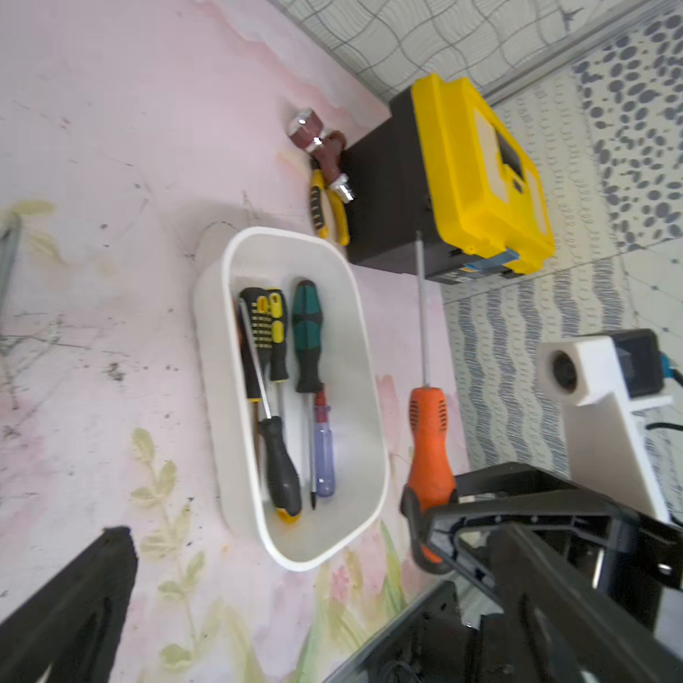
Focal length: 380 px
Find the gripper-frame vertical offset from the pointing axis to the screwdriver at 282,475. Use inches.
down by 6 in
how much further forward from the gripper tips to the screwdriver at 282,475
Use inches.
approx. 7 in
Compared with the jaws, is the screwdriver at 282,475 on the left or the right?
left
